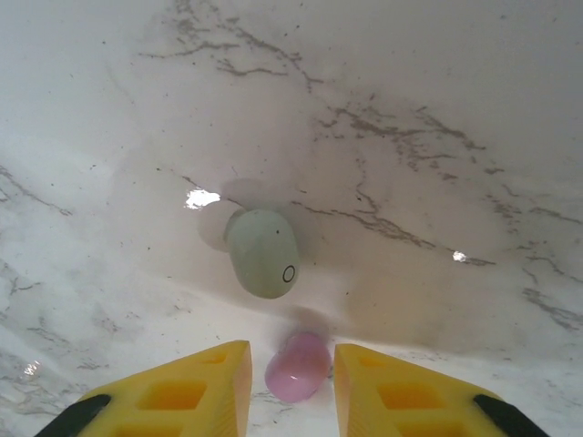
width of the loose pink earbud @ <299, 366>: 0.02 metres
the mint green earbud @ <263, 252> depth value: 0.08 metres
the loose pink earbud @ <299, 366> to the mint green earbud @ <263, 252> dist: 0.04 metres
